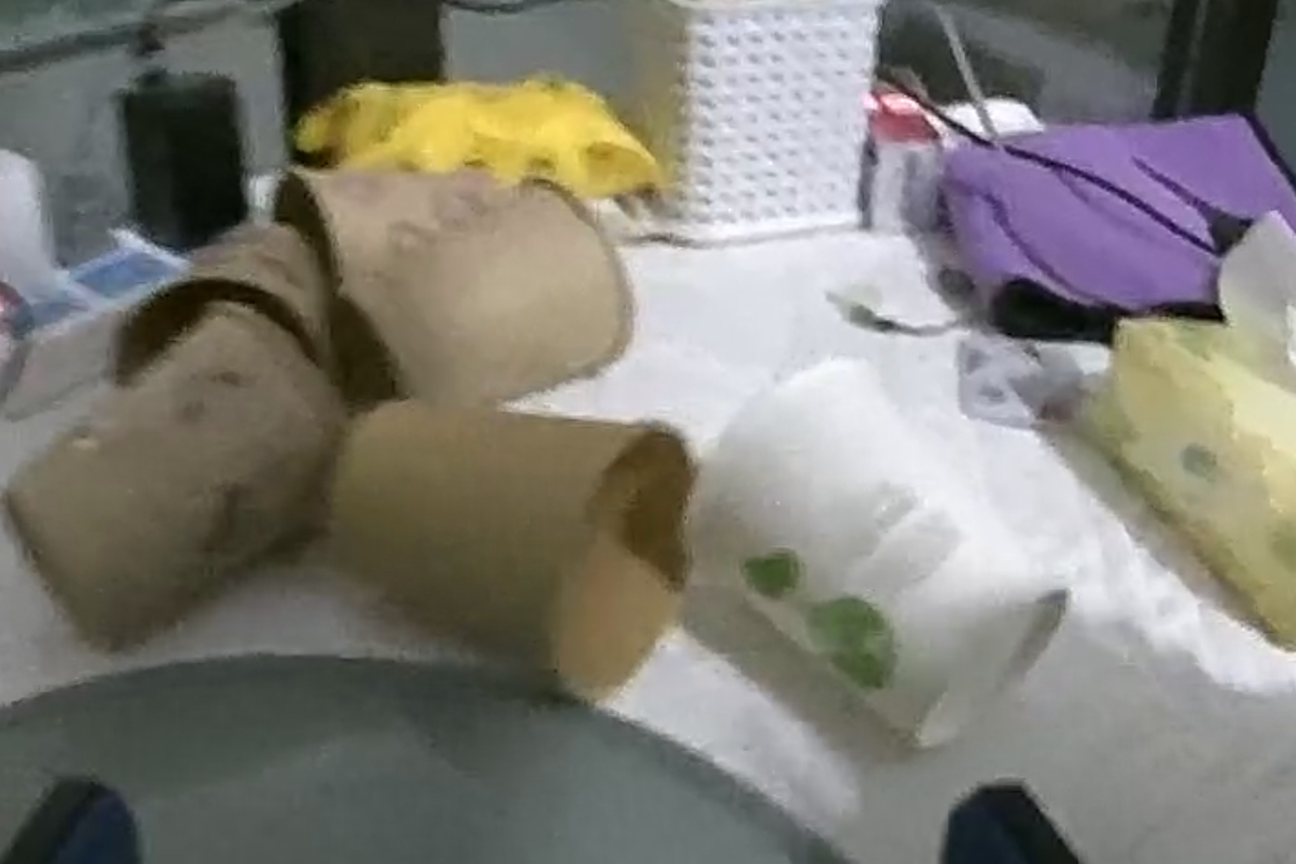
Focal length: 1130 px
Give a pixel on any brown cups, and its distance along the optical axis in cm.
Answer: x=504, y=529, 27 centimetres
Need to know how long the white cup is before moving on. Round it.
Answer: 10 centimetres
